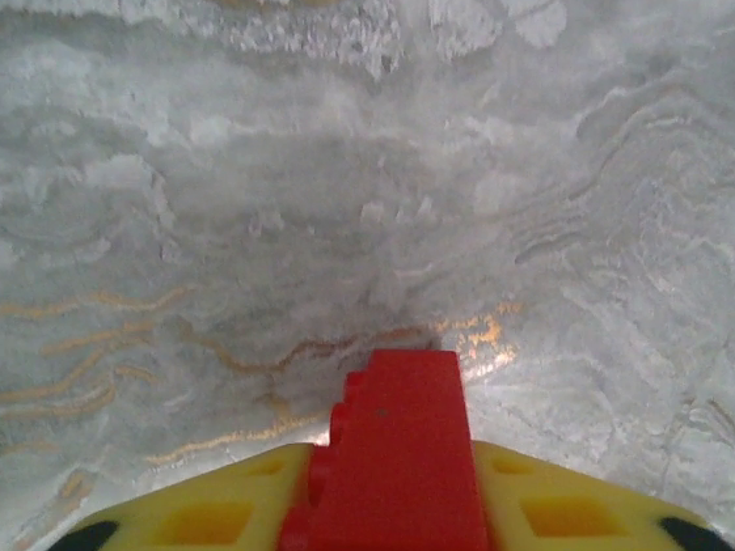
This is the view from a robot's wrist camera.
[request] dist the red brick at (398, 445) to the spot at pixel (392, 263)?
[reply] Just about 0.046m.
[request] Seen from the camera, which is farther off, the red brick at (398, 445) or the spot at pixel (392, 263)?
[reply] It's the spot at pixel (392, 263).
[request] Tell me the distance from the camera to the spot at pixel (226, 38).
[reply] I'd estimate 0.100m.
